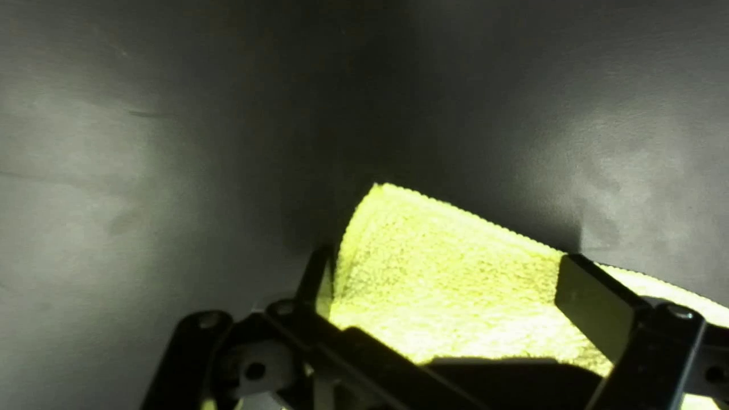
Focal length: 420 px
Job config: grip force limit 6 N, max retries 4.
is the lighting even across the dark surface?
No, there are brighter glare patches on the left and right with a darker band between them.

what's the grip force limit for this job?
6 N

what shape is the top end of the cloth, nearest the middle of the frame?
It comes to a corner, like a blunt point.

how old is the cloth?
Can't tell from the photo.

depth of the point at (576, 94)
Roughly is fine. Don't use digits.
Fourteen centimetres

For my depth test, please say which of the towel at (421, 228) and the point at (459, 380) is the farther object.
The towel at (421, 228)

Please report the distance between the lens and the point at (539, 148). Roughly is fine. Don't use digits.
Fifteen centimetres

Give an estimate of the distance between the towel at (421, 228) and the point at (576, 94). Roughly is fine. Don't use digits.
Seven centimetres

